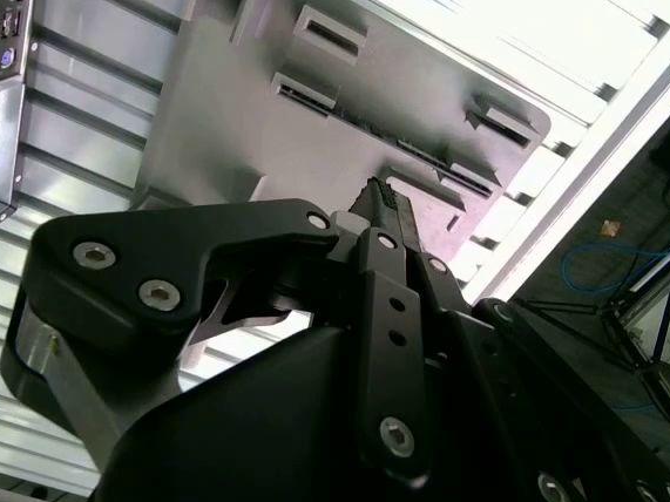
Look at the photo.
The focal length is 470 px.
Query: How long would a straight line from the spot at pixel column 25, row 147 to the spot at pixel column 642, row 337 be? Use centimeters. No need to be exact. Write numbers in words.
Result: One hundred forty-six centimetres.
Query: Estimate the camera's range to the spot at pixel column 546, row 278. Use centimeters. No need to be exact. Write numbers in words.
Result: One hundred thirty-four centimetres.
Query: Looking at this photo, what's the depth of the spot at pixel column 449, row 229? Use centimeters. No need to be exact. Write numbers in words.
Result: Thirty centimetres.
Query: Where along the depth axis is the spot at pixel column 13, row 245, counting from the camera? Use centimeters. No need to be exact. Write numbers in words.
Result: Thirty-five centimetres.
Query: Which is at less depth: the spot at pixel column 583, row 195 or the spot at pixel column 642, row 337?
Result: The spot at pixel column 583, row 195.
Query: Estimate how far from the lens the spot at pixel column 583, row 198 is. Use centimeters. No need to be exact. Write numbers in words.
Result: Thirty centimetres.
